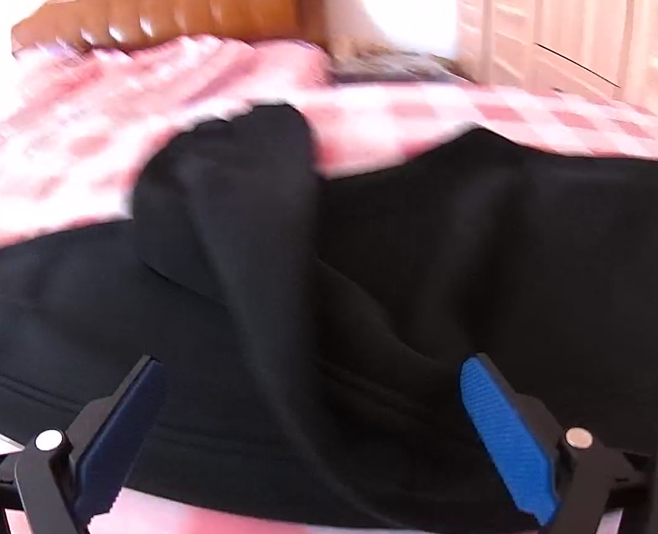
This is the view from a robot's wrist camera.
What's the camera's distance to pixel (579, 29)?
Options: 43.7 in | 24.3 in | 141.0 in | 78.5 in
24.3 in

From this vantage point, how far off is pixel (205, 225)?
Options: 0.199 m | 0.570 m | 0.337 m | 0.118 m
0.199 m

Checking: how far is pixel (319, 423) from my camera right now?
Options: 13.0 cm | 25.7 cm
13.0 cm

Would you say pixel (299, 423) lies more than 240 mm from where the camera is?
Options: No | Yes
No

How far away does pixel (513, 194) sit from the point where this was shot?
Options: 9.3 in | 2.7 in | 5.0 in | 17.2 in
9.3 in

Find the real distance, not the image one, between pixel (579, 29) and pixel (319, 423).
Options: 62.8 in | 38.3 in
38.3 in

